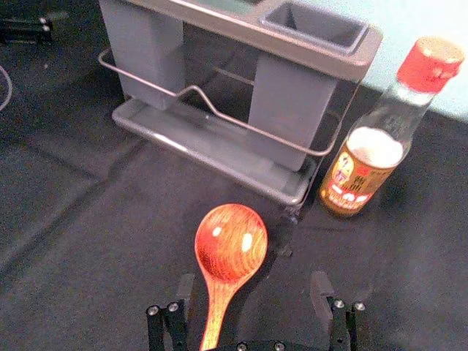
Farther one, the red cap or the spoon handle? Answer in a sentence.
The spoon handle, it's more distant.
Hey, how wide's the red cap, in centimeters? Round it. Answer in a sentence.
I'd say 3 cm.
